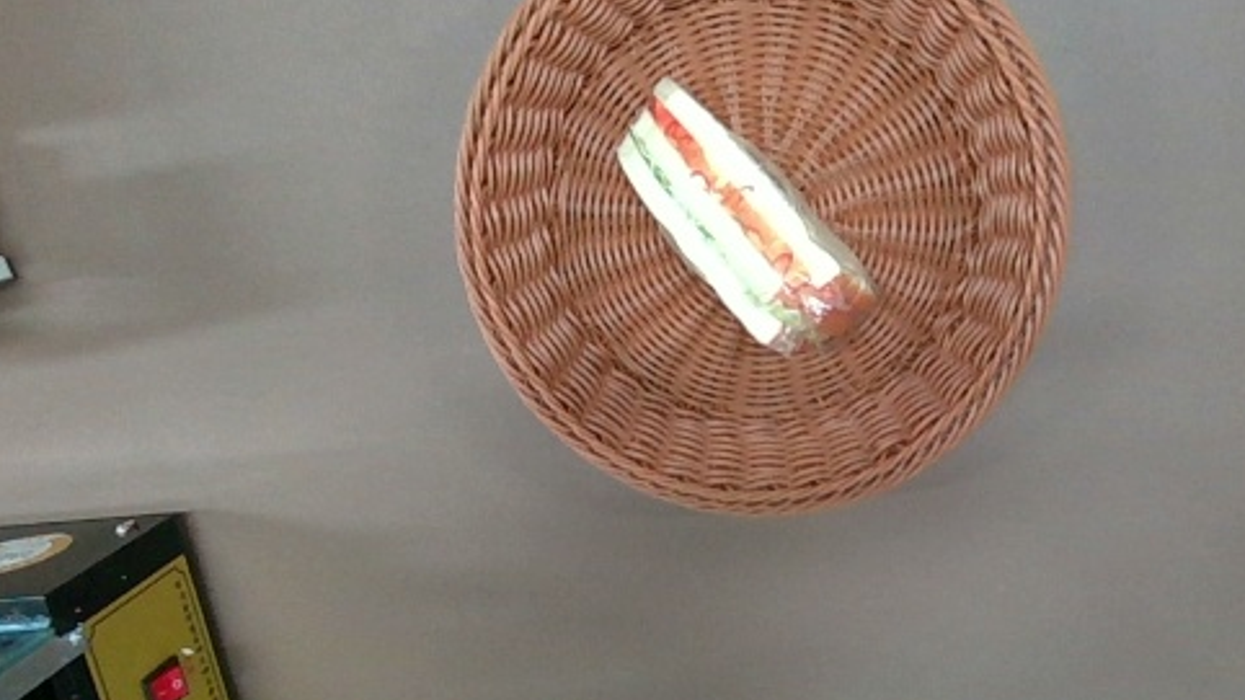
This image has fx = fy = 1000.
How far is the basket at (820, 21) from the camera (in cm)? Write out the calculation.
Physical size: about 28.6 cm
Edge pixels: (458, 198), (1065, 198)
Size in pixels = 1065 - 458 = 607 px
Depth = focal length * physical size / size in pixels = 1000 * 28.6 / 607 = 47.1 cm
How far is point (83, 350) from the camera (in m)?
0.572
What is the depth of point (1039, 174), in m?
0.456
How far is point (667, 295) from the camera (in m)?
0.529
